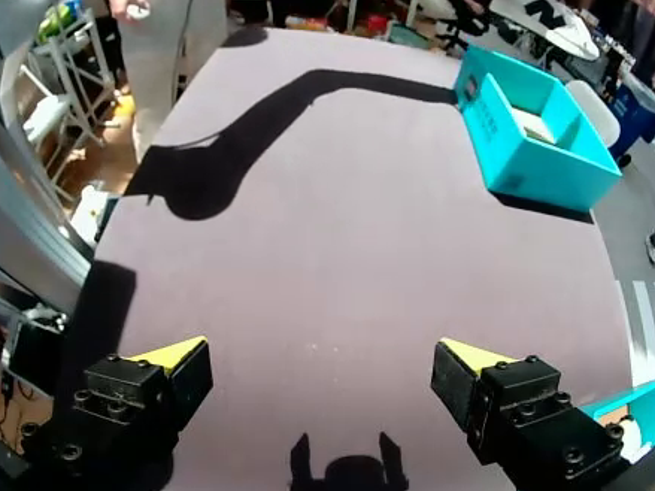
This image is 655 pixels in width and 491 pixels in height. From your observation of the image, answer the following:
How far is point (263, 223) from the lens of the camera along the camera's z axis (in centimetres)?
44.8

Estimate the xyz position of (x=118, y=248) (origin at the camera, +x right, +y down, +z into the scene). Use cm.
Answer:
(-31.4, 0.8, 39.9)

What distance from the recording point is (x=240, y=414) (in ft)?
1.042

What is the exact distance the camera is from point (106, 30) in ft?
4.757

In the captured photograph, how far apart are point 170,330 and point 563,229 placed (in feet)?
2.334

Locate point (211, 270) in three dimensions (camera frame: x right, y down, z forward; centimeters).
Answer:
(-15.6, 3.5, 40.3)

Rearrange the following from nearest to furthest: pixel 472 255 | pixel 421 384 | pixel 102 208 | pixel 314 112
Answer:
pixel 421 384 → pixel 472 255 → pixel 314 112 → pixel 102 208

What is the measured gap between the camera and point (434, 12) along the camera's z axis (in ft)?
6.817

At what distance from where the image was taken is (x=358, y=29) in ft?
7.162

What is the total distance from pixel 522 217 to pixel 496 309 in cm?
21.2

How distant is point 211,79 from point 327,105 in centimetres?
29.4

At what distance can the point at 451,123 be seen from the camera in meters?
0.628

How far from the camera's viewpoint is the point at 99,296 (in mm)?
358

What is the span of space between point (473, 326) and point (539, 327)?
131 mm

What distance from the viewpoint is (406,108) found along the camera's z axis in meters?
0.634

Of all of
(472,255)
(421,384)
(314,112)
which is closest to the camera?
(421,384)

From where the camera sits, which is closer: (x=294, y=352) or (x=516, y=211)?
(x=294, y=352)

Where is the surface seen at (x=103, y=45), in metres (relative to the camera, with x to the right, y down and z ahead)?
(-1.590, -1.391, 1.458)

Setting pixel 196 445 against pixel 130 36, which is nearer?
pixel 196 445

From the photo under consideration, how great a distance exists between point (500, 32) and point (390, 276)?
4710 mm

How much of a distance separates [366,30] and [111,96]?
201.1cm

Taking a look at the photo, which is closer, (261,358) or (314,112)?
(261,358)

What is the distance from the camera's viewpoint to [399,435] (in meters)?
0.322
